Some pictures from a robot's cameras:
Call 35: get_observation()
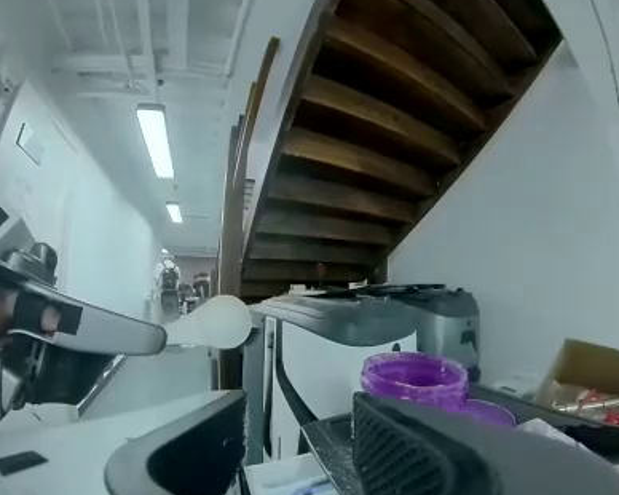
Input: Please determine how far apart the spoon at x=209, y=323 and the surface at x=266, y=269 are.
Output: About 1.78 m.
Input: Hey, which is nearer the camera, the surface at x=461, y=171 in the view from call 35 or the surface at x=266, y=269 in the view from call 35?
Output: The surface at x=461, y=171 in the view from call 35, I think.
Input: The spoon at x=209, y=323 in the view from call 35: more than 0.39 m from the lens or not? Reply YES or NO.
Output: NO
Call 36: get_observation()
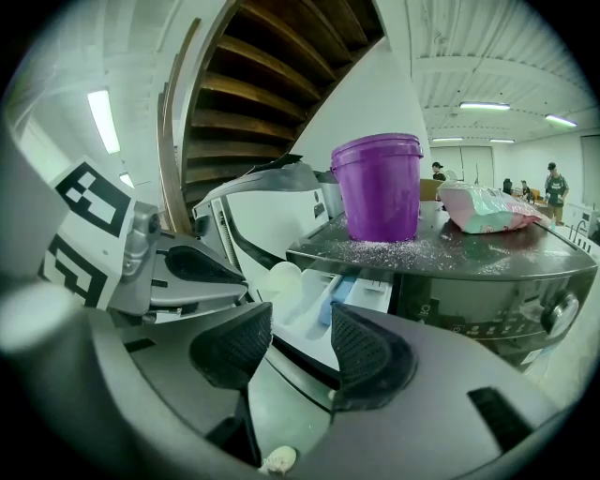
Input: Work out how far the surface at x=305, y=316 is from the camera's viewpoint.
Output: That's 0.19 m.
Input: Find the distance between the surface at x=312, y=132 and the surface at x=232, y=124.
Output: Somewhere around 0.90 m.
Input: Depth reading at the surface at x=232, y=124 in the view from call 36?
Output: Looks like 0.93 m.
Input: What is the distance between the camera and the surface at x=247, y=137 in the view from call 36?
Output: It's 1.20 m away.
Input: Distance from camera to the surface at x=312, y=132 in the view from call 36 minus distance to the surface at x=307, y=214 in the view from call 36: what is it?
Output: By about 0.86 m.
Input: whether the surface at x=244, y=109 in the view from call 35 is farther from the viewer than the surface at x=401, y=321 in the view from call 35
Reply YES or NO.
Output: YES
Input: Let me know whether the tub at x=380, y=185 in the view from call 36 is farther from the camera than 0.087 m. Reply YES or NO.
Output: YES
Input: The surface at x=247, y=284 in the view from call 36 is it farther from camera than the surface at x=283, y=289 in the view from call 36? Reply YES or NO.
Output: NO
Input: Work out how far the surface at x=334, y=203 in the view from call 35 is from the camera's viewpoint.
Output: It's 1.54 m away.
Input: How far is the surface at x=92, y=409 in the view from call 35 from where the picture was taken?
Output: The depth is 1.32 m.
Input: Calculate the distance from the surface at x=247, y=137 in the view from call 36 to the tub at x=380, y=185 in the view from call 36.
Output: Roughly 1.50 m.
